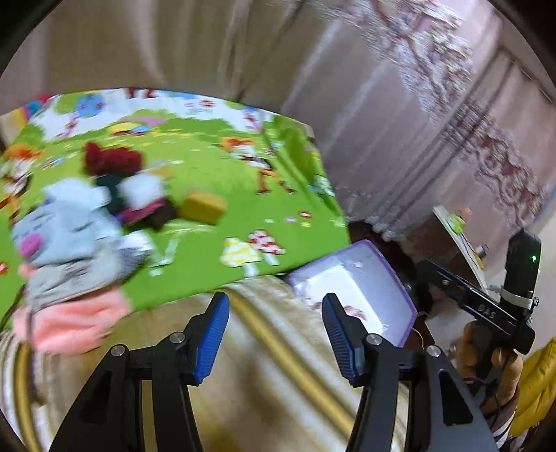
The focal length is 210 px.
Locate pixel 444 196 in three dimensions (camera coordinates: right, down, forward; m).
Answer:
(1.400, -0.363, 1.324)

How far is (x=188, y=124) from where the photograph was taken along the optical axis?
1.722 feet

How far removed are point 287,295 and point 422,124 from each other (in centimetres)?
118.7

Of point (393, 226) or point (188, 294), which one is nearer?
point (188, 294)

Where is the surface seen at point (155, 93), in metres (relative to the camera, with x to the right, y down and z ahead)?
(-0.367, -0.458, 0.473)

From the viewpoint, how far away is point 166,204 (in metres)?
0.285

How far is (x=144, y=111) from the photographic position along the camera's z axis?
0.467 metres

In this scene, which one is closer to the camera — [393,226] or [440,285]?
[440,285]

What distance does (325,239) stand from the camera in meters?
0.452

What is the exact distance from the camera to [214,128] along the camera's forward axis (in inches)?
22.45

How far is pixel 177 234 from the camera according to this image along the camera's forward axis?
29.9 centimetres

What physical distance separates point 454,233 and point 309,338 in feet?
4.564

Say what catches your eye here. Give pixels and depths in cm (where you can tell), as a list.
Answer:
- green cartoon-printed mat [243, 209]: 39.8 cm
- striped beige-and-gold bedspread [278, 365]: 15.2 cm
- pink cloth [73, 320]

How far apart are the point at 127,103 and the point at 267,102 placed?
491 millimetres

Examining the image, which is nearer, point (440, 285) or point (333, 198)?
point (440, 285)

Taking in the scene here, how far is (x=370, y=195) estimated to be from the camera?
133.3 cm

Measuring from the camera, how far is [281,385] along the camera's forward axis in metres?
0.138

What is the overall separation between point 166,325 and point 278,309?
113 millimetres
